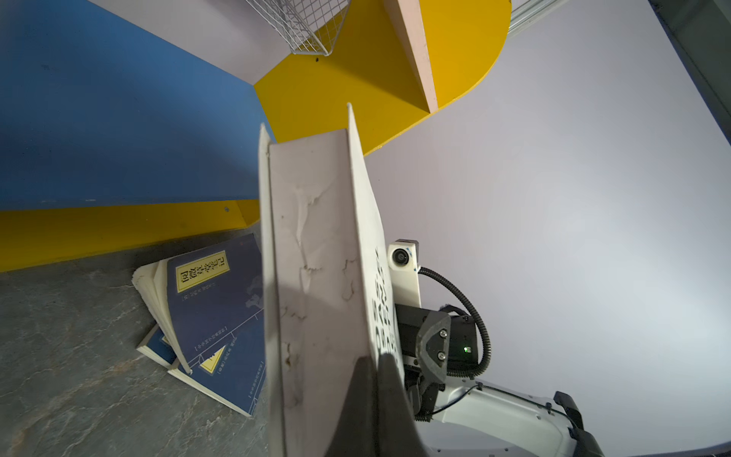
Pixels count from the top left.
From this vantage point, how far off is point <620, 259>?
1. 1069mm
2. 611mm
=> 2. 611mm
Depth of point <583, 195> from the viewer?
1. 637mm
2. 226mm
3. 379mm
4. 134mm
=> 1. 637mm
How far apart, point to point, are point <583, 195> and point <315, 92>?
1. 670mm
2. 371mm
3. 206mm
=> 1. 670mm
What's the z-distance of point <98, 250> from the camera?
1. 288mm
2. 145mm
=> 1. 288mm
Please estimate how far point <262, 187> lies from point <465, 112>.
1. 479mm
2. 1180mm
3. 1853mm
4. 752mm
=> 4. 752mm
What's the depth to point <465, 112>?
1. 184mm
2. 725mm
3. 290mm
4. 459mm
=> 2. 725mm
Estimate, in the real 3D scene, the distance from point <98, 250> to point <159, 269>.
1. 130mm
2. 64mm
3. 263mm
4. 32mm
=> 2. 64mm
